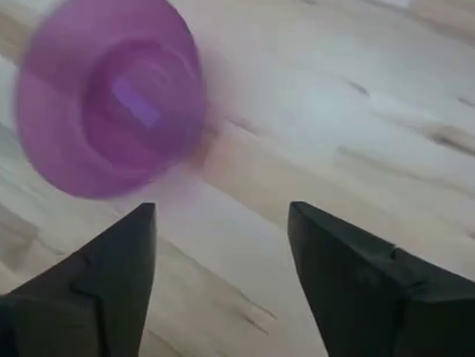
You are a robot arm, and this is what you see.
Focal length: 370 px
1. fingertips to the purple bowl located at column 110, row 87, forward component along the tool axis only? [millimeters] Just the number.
160
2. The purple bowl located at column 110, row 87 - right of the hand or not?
No.
